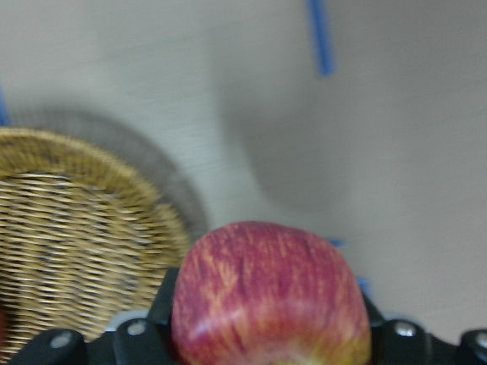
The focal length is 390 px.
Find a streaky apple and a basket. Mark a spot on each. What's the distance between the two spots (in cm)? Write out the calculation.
Streaky apple: pixel (268, 295), depth: about 11.2 cm
Basket: pixel (58, 229), depth: about 29.1 cm
Difference in the image plane: about 13.4 cm
Depth difference = 29.1 - 11.2 = 17.9 cm
Distance = sqrt(difference in the image plane^2 + depth difference^2) = sqrt(13.4^2 + 17.9^2) = 22.4 cm
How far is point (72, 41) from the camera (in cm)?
27.9
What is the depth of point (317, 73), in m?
0.274
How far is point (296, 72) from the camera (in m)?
0.275
